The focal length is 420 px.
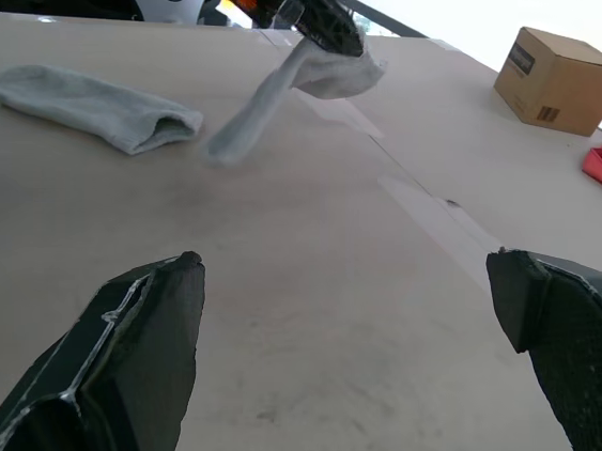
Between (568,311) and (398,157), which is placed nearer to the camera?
(568,311)

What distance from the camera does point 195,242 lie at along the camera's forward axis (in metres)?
0.264

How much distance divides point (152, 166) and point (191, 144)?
1.82 inches

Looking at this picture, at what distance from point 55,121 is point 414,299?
0.322 m

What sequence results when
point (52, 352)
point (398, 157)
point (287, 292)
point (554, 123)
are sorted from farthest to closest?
point (554, 123) → point (398, 157) → point (287, 292) → point (52, 352)

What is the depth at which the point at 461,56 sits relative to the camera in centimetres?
76.7

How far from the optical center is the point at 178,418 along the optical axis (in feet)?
0.264

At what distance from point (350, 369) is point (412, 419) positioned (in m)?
0.037

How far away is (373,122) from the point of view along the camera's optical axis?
0.461 m

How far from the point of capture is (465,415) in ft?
0.660

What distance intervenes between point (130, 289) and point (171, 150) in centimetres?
29.1

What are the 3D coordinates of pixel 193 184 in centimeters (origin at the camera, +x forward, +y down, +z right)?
(31.2, -3.1, -8.0)

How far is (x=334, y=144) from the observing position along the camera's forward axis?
0.404m

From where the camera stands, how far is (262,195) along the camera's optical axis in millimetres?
316

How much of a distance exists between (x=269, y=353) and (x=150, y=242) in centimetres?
10.5

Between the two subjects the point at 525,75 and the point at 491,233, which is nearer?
the point at 491,233

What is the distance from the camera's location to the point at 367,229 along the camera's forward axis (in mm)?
307

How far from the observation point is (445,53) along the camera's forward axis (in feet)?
2.486

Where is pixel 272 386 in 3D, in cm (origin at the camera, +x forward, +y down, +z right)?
(19.9, 7.6, -1.4)

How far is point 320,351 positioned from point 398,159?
241 mm

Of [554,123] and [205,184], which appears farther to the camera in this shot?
[554,123]

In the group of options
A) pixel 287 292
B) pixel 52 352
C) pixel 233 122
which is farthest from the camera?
pixel 233 122

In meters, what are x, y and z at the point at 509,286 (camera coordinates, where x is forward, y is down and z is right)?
(0.088, 0.013, 0.045)
